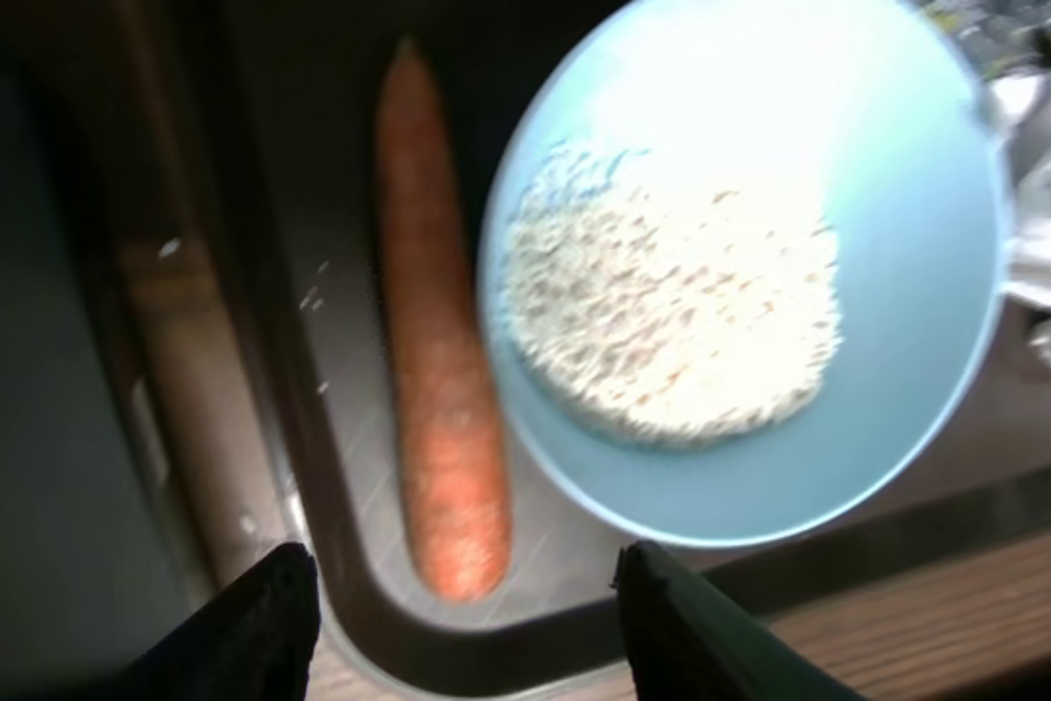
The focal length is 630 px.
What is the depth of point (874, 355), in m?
0.149
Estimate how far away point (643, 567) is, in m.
0.083
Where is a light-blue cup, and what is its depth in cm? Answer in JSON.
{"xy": [789, 88], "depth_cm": 14.4}
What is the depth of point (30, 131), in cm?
14.3
